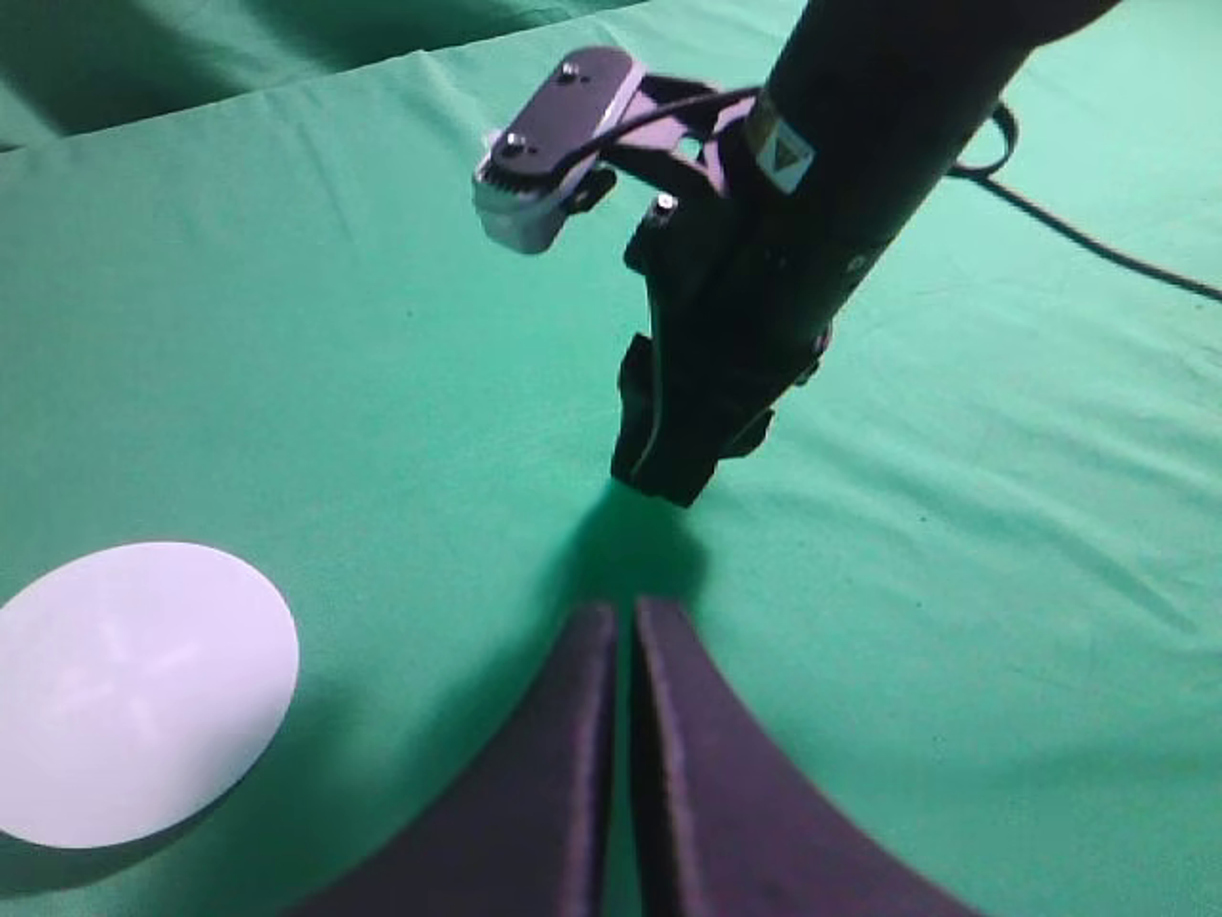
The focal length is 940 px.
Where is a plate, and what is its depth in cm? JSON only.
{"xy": [134, 690], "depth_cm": 34.7}
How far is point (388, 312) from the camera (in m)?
0.49
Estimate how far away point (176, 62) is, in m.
0.62
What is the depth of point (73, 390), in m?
0.46
